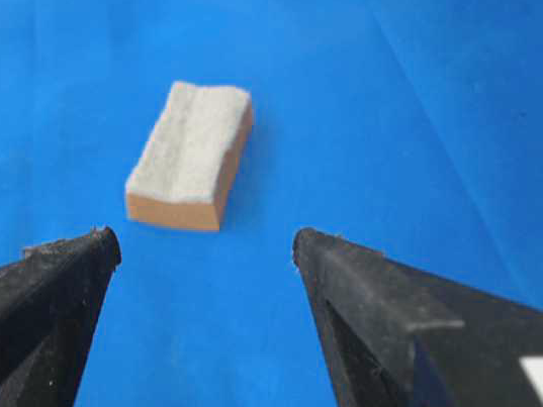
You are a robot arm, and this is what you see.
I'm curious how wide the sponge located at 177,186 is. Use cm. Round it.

6 centimeters.

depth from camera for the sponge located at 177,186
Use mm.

400 millimeters.

